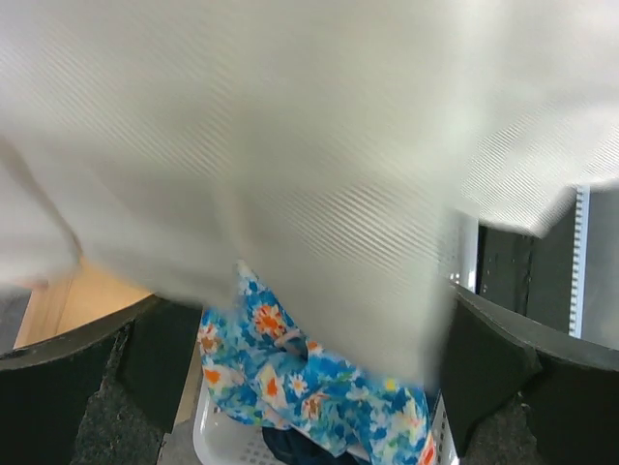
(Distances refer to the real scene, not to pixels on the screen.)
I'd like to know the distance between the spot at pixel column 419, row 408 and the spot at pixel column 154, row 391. As the crow flies, the spot at pixel column 419, row 408 to the spot at pixel column 154, row 391 is 25.7 centimeters.
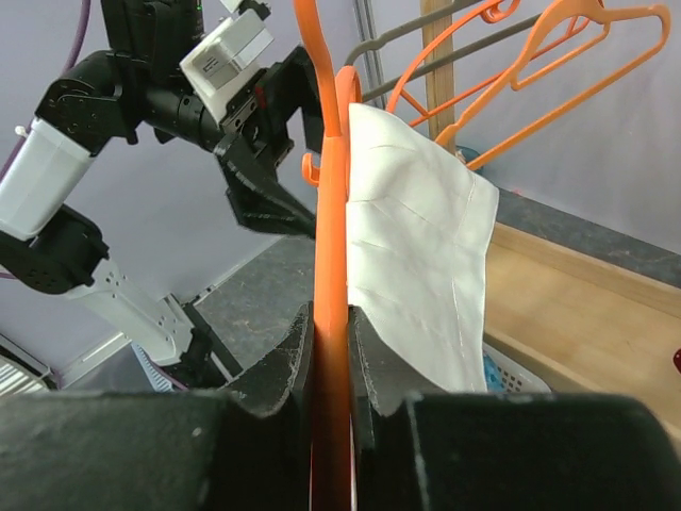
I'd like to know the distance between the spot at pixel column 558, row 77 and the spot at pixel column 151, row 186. As the crow flies, the spot at pixel column 558, row 77 to the spot at pixel column 151, row 186 is 81.2 centimeters.
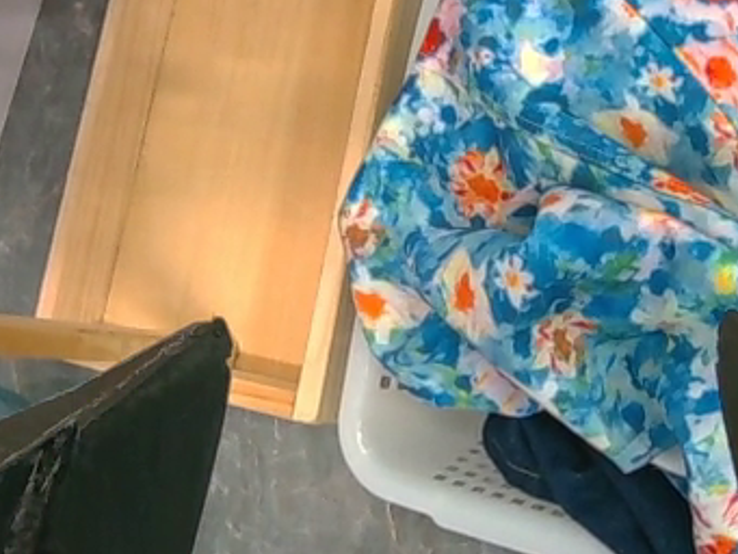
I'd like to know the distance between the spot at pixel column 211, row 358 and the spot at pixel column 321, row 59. As the crow flies, the spot at pixel column 211, row 358 to the spot at pixel column 321, row 59 is 48.1 centimeters.
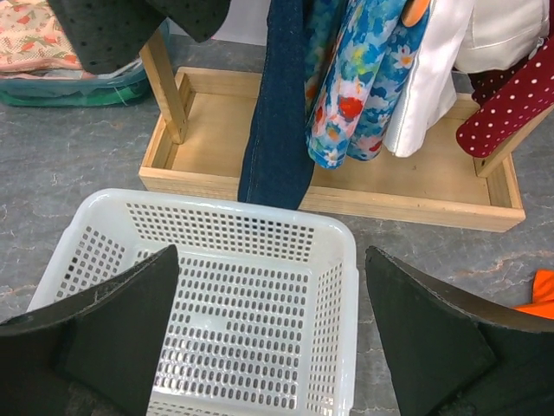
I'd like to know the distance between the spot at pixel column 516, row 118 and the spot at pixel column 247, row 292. As the crow flies, the spot at pixel column 516, row 118 to the spot at pixel column 247, row 292 is 36.6 centimeters.
